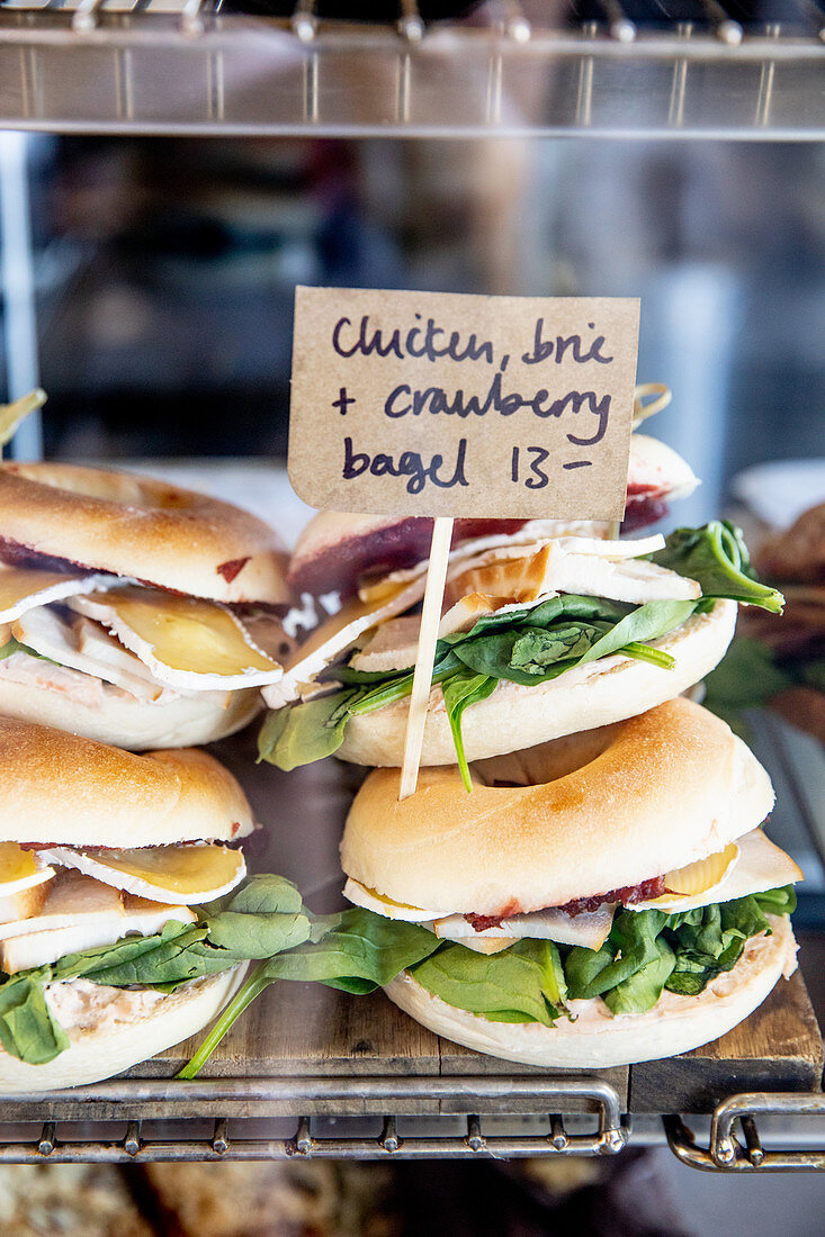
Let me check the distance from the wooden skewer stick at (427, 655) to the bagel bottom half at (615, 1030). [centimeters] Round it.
11 centimeters
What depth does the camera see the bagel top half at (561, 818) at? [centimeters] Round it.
34 centimeters
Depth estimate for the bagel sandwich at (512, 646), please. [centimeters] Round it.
35 centimeters
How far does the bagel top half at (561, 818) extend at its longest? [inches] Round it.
4 inches
